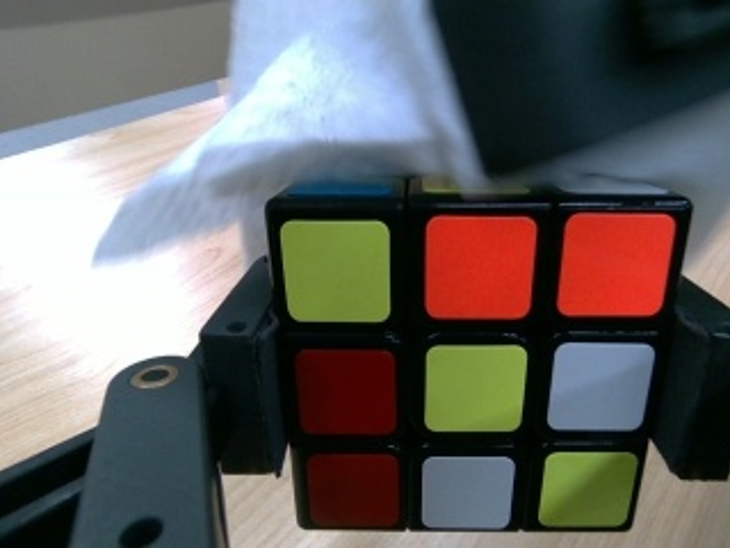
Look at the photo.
Compare the spot at (140, 28) with the spot at (258, 277): which one is closer to the camera? Use a full sentence.
Of the spot at (258, 277) and the spot at (140, 28), the one nearer the lens is the spot at (258, 277).
Quick check: how far is the spot at (265, 343) from the spot at (140, 28)? Round it. Use a full sentence.
A straight line from the spot at (265, 343) to the spot at (140, 28) would be 174cm long.
What's the z-distance of the spot at (131, 457) from the camera? Round it. Use a full sentence.
The camera sees the spot at (131, 457) at a depth of 6cm.
camera to the spot at (354, 272) distance pls
Round it. Use a full sentence.
The distance from the camera to the spot at (354, 272) is 8cm.
Work out how far the spot at (628, 211) is from the camera's viewpoint. Round it. Use a full sentence.
The spot at (628, 211) is at a depth of 7cm.
How far is the spot at (252, 416) from me, looking through this camera? Round it. Use a full sentence.
From the viewpoint of this photo, the spot at (252, 416) is 8cm away.
What's the z-distance of the spot at (265, 343) from the camera? Round it. Use a full sentence.
In camera coordinates, the spot at (265, 343) has a depth of 8cm.
